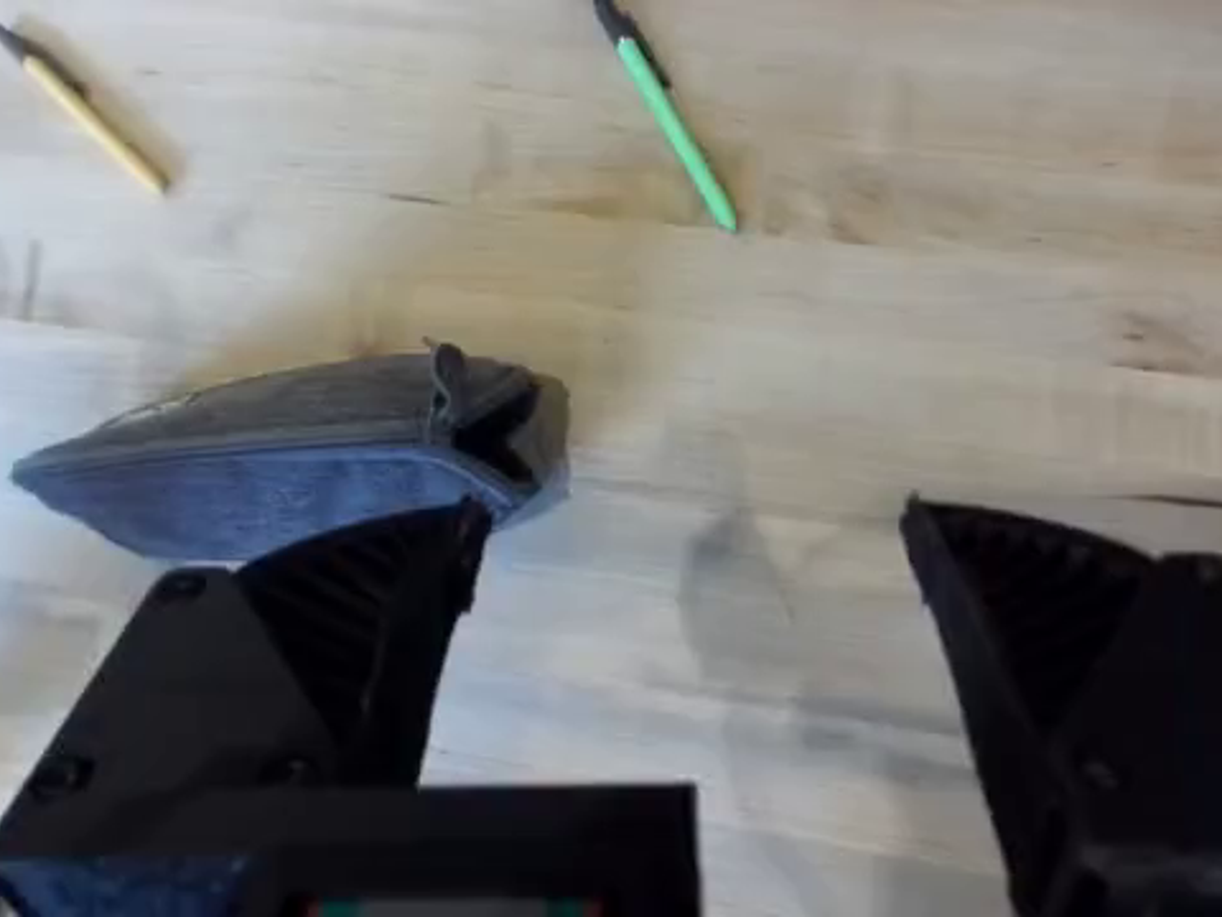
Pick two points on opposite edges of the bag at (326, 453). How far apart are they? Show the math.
Physical size ≈ 24.1 cm
Edges: (36, 494), (563, 420)
Size in pixels = sqrt((563 - 36)^2 + (494 - 420)^2) = 532 px
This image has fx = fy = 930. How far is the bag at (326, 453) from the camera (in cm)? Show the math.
Depth = focal length * physical size / size in pixels = 930 * 24.1 / 532 = 42.1 cm
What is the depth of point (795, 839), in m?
0.44
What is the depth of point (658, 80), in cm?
47.2
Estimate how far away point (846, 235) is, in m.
0.46
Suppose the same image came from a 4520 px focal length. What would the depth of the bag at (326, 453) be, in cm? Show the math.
Depth = focal length * physical size / size in pixels = 4520 * 24.1 / 532 = 204.8 cm
